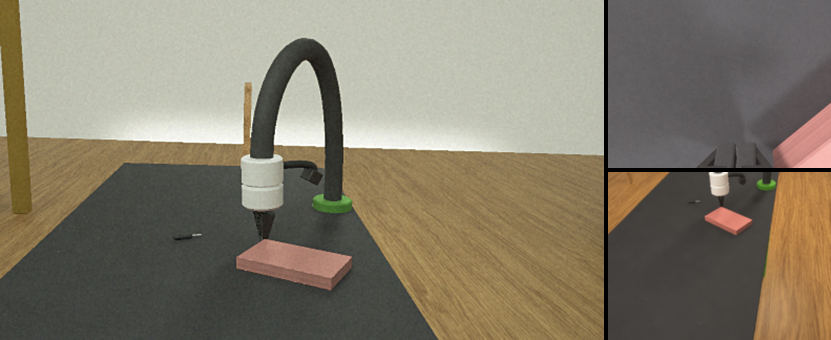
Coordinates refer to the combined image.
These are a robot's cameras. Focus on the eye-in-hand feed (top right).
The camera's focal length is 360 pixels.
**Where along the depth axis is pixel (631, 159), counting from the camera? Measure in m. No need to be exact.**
About 0.15 m

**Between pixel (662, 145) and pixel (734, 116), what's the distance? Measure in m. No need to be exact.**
About 0.03 m

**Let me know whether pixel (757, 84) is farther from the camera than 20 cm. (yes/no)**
No

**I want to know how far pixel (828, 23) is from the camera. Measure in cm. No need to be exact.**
About 12 cm

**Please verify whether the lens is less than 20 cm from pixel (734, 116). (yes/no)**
Yes

